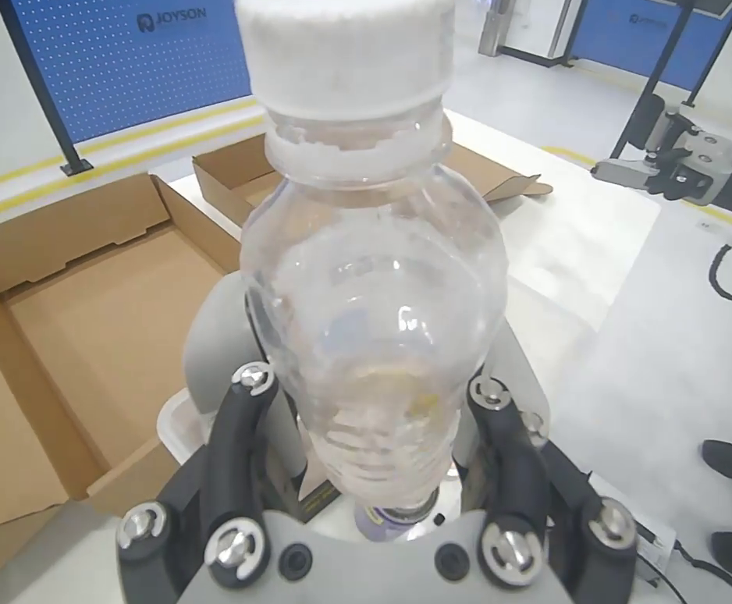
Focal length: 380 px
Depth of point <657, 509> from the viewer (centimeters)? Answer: Point <657, 509> sits about 97.4 centimeters away.
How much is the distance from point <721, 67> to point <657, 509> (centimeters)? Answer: That's roughly 406.2 centimeters.
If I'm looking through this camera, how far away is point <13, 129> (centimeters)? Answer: I'd say 173.7 centimeters.
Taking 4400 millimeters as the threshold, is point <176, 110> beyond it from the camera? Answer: Nope
